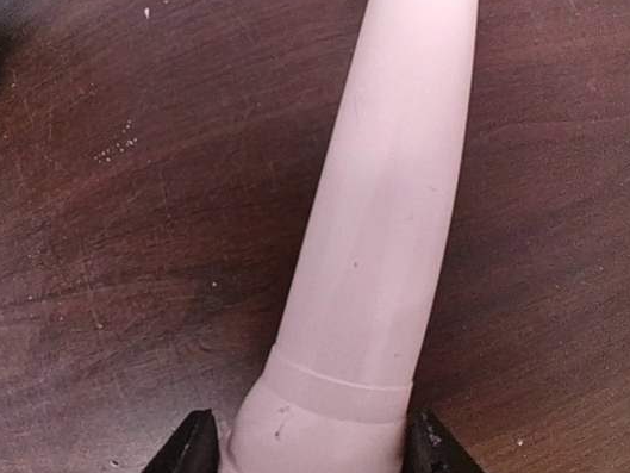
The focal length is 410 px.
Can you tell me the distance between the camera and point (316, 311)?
0.086 m

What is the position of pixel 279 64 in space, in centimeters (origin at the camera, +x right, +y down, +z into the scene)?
(-1.2, -5.7, 12.6)

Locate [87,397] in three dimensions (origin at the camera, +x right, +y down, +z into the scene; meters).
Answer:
(-0.085, 0.062, 0.128)

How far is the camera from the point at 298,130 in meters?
0.125

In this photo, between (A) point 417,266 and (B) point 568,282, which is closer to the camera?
(A) point 417,266

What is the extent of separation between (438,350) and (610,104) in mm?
109

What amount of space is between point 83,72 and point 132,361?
113mm

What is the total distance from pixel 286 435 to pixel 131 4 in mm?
161

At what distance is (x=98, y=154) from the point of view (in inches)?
5.14

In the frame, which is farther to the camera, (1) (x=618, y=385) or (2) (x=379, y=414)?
(1) (x=618, y=385)

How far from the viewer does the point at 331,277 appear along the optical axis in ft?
0.285

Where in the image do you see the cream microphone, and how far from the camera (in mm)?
(394, 169), 89 mm

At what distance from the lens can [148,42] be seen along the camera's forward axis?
0.430ft

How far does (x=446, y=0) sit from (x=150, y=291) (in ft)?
0.423

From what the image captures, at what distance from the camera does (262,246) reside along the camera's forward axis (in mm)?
124

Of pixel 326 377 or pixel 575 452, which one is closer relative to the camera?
pixel 326 377

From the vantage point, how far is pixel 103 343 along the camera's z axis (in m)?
0.128

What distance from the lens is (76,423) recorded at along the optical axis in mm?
128
